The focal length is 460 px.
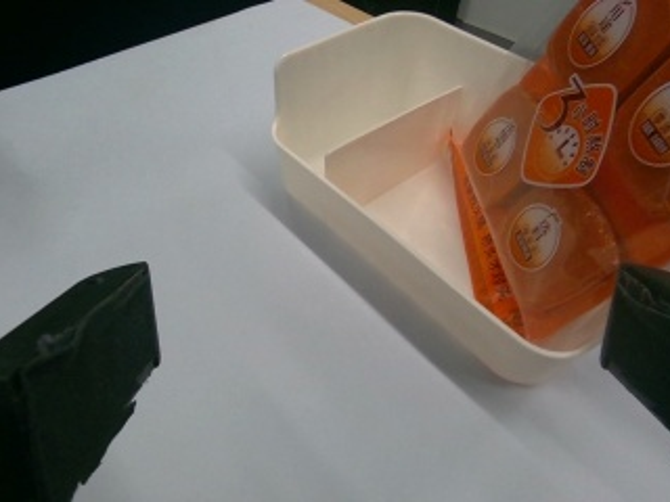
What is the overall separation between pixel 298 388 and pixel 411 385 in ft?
0.197

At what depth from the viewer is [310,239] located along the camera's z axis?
12.09 inches

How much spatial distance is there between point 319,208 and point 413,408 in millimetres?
133

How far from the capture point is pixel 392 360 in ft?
0.824

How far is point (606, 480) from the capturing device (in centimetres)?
21.2

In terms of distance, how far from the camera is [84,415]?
65mm

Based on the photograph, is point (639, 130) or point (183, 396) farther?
point (183, 396)

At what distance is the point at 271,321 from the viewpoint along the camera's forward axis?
0.879 ft

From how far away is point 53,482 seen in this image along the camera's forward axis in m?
0.059

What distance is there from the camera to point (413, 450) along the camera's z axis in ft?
0.726

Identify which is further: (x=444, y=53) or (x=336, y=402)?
(x=444, y=53)

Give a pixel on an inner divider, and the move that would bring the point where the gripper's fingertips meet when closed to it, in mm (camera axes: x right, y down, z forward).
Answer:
(394, 155), offset (31, -71, 197)

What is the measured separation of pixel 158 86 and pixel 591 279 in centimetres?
39.6

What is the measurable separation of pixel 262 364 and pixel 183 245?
0.106m

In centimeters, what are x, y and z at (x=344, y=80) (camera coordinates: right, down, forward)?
(0.7, -12.1, 32.2)

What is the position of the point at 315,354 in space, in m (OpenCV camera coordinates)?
(-0.011, 0.058, 0.254)

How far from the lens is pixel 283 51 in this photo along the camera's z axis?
47.2cm
